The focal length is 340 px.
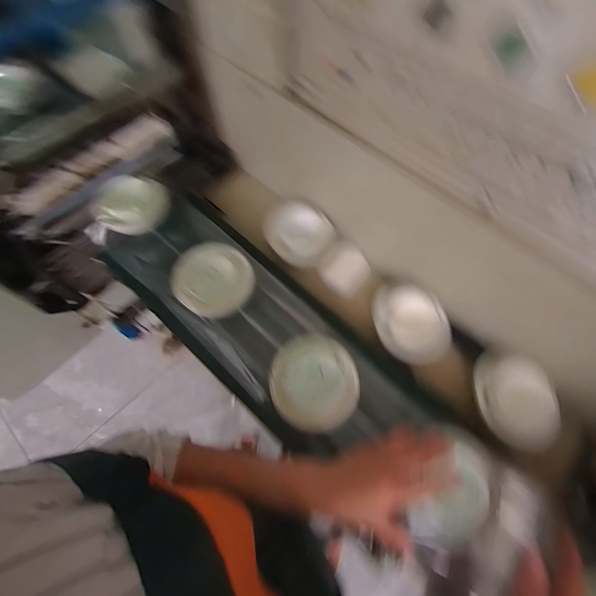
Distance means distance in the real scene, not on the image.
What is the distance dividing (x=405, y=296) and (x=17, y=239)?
2.105 feet

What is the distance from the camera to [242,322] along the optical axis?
56.5 centimetres

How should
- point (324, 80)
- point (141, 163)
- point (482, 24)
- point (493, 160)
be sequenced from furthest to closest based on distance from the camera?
point (141, 163)
point (324, 80)
point (493, 160)
point (482, 24)

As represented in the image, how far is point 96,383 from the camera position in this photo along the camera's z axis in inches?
52.44

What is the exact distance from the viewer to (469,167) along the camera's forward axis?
389 millimetres

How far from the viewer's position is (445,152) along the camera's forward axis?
0.404 m

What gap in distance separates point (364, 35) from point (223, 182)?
40.5cm

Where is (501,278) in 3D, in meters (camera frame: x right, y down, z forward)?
(0.327, -0.032, 0.542)

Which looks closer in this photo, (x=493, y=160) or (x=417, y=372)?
(x=493, y=160)

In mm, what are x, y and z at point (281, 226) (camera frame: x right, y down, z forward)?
(-28, -124, 588)

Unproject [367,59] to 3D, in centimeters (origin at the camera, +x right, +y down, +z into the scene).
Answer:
(8.0, -27.4, 38.8)

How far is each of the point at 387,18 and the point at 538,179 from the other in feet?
0.744

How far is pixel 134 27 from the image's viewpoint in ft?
1.768

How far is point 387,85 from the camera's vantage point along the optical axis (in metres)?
0.393

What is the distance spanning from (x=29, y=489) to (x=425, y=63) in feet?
1.623

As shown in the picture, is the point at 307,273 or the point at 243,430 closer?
the point at 307,273

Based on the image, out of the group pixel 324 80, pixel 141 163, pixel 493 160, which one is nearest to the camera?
pixel 493 160

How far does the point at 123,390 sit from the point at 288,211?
3.664 feet

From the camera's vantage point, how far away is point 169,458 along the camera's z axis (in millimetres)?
343

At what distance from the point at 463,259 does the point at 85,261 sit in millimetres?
652

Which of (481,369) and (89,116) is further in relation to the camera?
(89,116)

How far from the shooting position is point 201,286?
49.0 centimetres

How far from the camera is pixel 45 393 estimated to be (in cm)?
131.1
